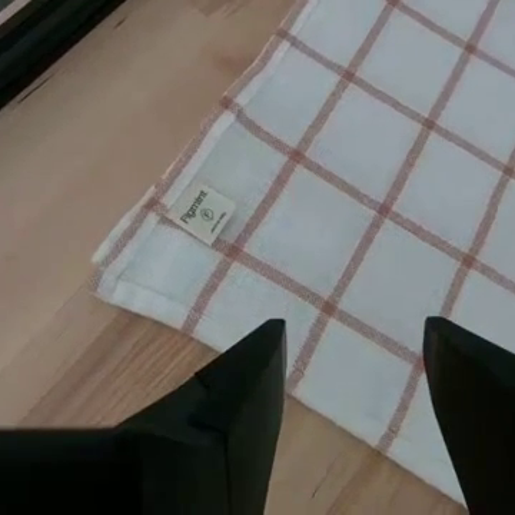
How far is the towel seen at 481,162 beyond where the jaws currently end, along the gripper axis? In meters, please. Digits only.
0.193

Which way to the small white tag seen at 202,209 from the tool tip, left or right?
left

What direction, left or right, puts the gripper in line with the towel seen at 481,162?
right

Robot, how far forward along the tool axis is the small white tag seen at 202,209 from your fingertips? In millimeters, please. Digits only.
154

